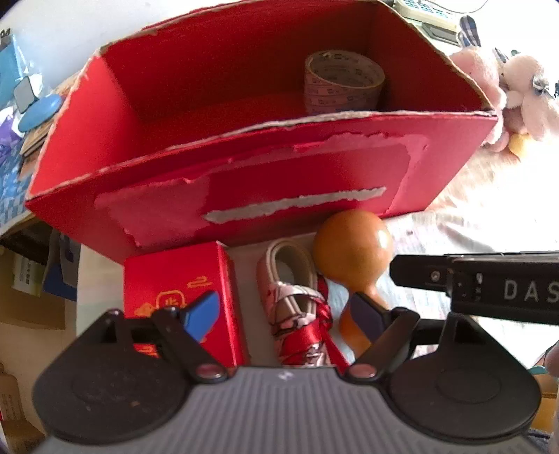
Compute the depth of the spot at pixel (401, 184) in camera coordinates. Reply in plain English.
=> The range from the camera to the spot at pixel (401, 184) is 6.5 in.
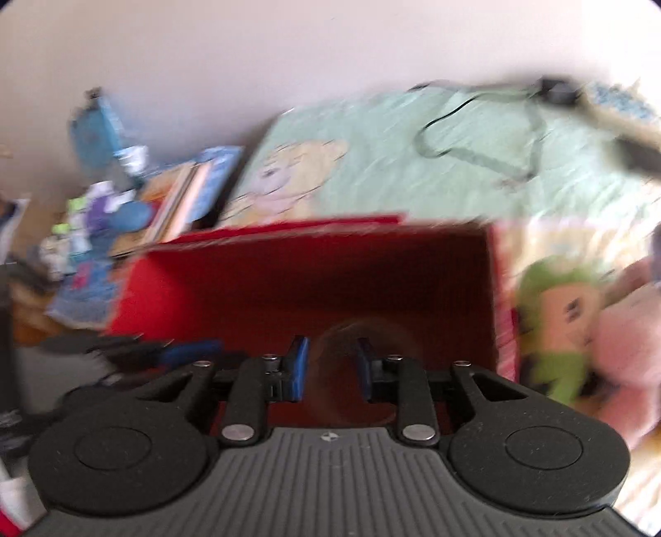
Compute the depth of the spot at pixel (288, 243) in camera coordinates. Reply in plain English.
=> The range from the camera to the spot at pixel (288, 243) is 8.3 in.
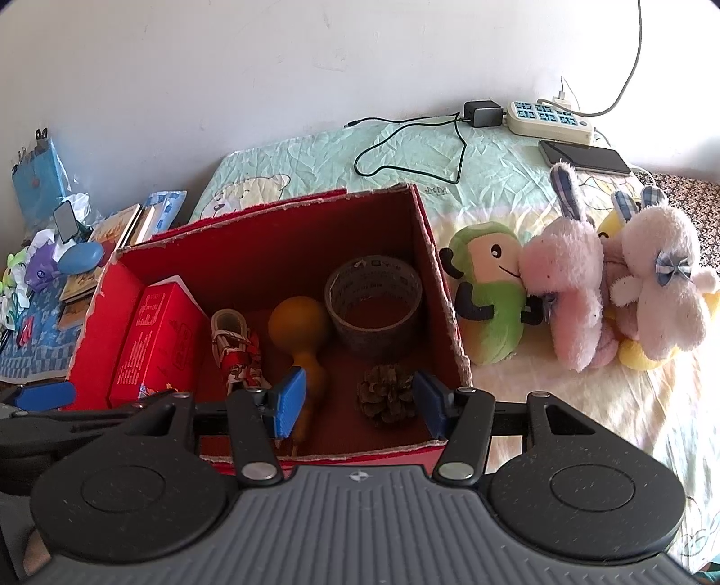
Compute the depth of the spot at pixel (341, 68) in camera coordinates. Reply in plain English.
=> The range from the camera to the spot at pixel (341, 68) is 20.1 in.
